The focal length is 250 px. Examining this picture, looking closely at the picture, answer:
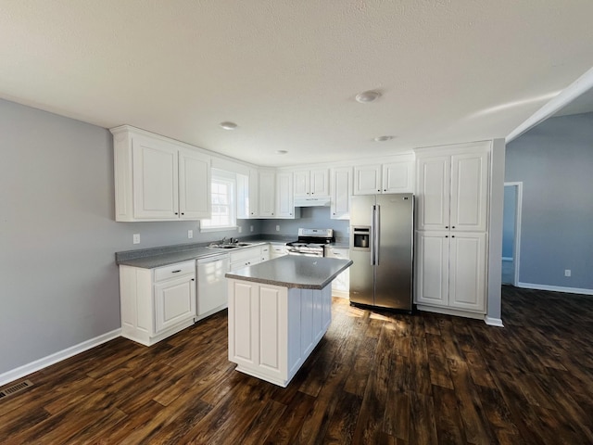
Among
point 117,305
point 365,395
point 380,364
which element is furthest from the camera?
point 117,305

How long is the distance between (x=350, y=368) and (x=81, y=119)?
3.62 metres

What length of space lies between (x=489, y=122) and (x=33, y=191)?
4.48 meters

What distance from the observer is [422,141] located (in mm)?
3215

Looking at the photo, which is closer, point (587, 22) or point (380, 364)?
point (587, 22)

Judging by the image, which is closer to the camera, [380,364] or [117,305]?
[380,364]

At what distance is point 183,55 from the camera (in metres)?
1.49

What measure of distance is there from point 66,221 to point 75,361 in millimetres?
1368

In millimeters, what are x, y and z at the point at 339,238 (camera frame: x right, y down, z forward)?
(821, 309, 4719)

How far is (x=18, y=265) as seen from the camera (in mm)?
2174

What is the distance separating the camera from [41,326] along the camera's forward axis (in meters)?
2.31

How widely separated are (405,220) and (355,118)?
1.73m

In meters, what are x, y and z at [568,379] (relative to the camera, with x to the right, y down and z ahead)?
(2.33, 1.35, 2.12)

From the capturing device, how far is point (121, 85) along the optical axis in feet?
6.07

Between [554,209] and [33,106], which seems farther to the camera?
[554,209]

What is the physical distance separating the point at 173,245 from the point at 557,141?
668cm

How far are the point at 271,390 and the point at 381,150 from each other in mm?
3287

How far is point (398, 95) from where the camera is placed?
1991mm

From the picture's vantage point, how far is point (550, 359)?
7.98ft

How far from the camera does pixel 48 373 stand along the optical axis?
222cm

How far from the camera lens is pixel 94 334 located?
8.80ft

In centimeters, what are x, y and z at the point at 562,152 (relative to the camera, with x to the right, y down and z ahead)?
(473, -124, 440)

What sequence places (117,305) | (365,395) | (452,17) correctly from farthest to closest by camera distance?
(117,305)
(365,395)
(452,17)
